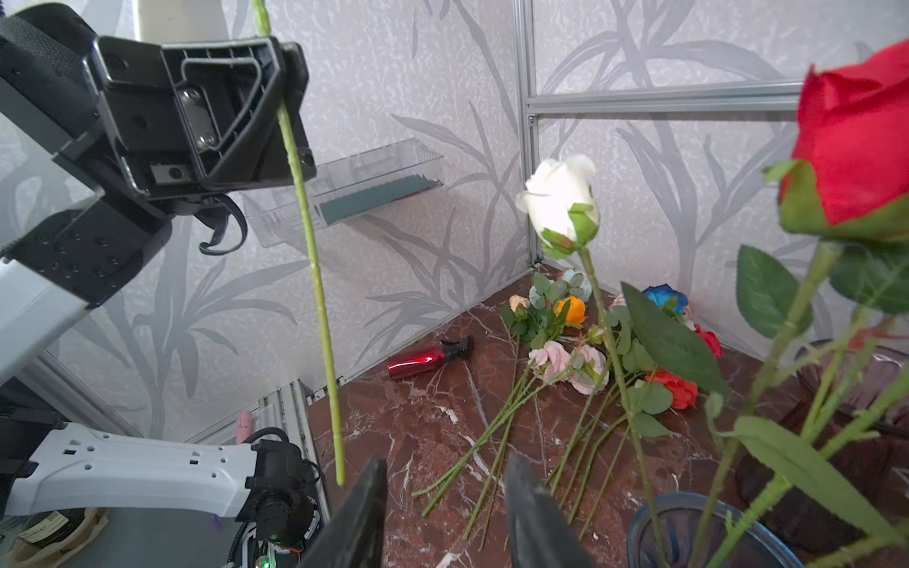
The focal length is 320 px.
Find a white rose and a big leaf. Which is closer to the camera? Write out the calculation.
White rose: at (560, 180), depth ≈ 20.8 cm
Big leaf: at (680, 351), depth ≈ 15.6 cm
Compare the depths: 15.6 < 20.8
Answer: big leaf
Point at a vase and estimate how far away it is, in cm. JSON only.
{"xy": [759, 551], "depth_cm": 21.2}
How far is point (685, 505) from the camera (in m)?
0.235
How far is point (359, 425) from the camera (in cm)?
61.8
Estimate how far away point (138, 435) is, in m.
0.630
